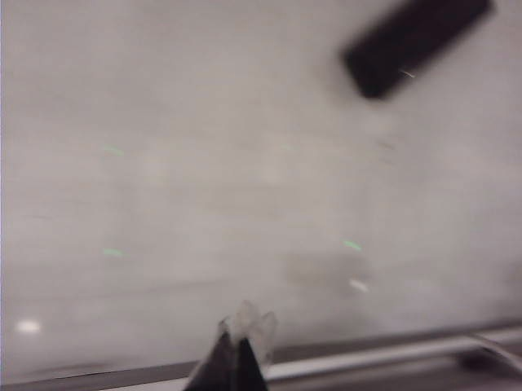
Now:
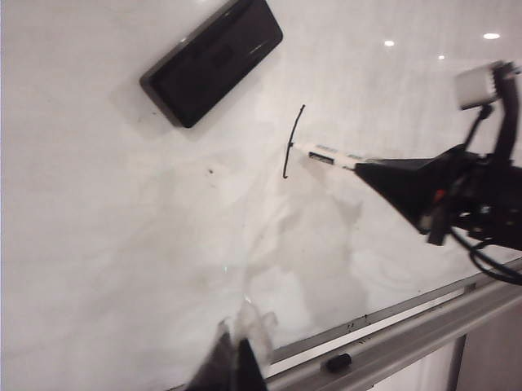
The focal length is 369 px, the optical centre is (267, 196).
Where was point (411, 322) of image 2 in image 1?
out of view
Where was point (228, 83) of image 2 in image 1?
[424, 52]
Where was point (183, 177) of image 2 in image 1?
[359, 150]
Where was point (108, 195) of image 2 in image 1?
[293, 162]
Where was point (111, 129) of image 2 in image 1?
[304, 99]
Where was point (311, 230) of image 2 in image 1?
[480, 219]
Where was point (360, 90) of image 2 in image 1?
out of view
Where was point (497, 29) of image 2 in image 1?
out of view
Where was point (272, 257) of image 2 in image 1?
[433, 241]
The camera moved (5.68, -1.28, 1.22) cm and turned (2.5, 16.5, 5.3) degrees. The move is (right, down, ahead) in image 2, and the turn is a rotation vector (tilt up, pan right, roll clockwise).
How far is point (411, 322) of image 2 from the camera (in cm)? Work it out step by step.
Match in image 1: out of view, so can't triangulate
Depth by eye ≈ 61.7 cm
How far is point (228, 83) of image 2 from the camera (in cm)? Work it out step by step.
Match in image 1: (424, 52)
Lens distortion: small
Corrected for the turn = (424, 52) rotated by (-2.5, -16.5, -5.3) degrees = (296, 71)
Disparity in x = 296 - 228 = 68 px
Pixels from centre = 296 - 267 = 29 px
Depth = (focal length × move right - pixels from centre × move ahead) / disparity = (369 × 5.68 - 29 × 1.22) / 68 = (2095.92 - 35.38) / 68 = 2060.54 / 68 = 30.3 cm
